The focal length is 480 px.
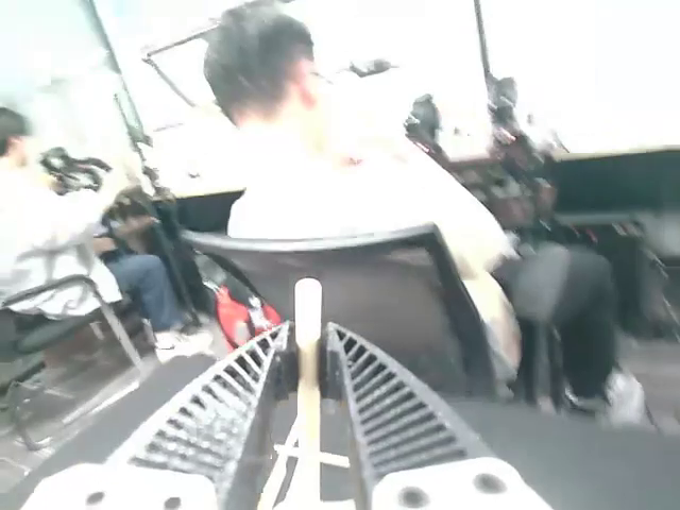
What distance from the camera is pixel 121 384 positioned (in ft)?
6.803

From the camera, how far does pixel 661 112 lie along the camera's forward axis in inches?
56.92

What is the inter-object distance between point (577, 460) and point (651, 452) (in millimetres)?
64

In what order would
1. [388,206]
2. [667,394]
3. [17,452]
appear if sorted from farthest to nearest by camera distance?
1. [17,452]
2. [667,394]
3. [388,206]

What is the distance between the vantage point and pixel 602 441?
45.3cm

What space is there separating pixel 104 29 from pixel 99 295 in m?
1.536

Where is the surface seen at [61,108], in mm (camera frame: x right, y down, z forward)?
(-1544, -789, 2740)

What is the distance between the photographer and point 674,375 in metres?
1.296

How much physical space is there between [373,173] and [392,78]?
127.0 centimetres

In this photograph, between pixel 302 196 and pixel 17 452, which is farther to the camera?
pixel 17 452

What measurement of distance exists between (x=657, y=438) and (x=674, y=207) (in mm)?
1165

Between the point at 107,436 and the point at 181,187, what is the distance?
5.957 feet

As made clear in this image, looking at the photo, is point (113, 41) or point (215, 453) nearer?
point (215, 453)

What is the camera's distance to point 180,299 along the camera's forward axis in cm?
242.2

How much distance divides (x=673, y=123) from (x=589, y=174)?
11.22 inches

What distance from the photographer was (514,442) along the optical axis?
478 millimetres

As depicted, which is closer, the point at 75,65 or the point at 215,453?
the point at 215,453

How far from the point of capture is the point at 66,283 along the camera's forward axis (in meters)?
1.815

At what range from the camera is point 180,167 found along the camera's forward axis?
2.502 meters

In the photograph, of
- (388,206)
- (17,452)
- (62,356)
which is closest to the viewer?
(388,206)

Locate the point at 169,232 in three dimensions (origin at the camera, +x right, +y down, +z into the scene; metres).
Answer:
(-0.816, -0.080, 2.395)

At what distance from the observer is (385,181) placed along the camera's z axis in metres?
0.731

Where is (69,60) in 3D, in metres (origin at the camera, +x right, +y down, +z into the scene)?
(-1.468, -1.046, 2.687)
